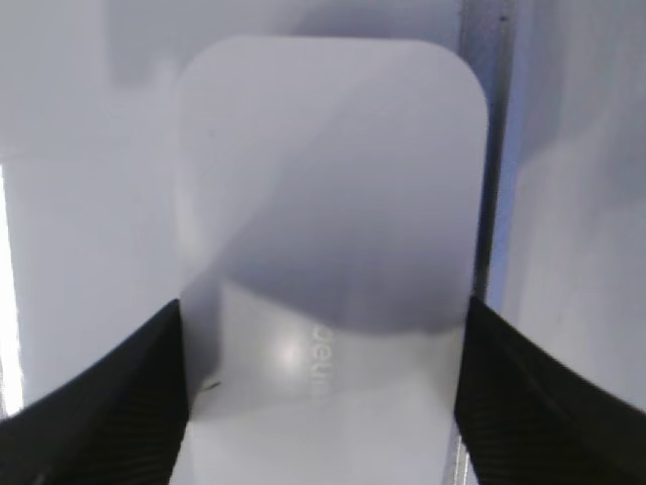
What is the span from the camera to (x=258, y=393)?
10.8 cm

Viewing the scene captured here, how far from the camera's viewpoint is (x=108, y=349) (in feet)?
0.526

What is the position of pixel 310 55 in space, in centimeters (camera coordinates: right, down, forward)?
(-0.3, -3.2, 9.5)

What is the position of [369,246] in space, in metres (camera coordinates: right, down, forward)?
(0.009, 0.004, 0.102)

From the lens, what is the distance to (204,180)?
9.8 cm

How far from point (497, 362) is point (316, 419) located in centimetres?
4.3

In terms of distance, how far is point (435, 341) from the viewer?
0.107 metres

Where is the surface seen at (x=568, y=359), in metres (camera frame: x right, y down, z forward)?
(0.080, 0.044, 0.163)

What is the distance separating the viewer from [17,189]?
149mm

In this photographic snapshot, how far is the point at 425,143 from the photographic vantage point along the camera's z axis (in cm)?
9.8

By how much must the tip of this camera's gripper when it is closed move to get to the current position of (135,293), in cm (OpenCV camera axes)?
(-5.8, -0.4, 3.5)

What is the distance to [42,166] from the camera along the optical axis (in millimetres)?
148

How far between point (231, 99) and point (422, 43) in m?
0.038

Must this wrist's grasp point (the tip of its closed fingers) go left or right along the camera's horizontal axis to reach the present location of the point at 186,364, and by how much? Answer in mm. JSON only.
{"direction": "left", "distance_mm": 29}

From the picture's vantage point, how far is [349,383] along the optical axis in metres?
0.108

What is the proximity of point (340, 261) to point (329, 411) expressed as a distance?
35 millimetres

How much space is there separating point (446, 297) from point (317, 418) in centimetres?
3.9

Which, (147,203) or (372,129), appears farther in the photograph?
(147,203)

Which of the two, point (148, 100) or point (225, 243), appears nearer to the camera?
point (225, 243)

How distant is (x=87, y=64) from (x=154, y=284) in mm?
67

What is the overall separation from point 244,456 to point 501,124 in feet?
0.371

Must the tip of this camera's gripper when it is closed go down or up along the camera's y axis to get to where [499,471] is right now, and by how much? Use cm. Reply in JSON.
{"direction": "down", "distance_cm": 2.0}

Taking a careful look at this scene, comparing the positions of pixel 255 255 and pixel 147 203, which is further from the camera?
pixel 147 203

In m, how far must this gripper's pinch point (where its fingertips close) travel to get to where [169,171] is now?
0.067

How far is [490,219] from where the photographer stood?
6.03 inches
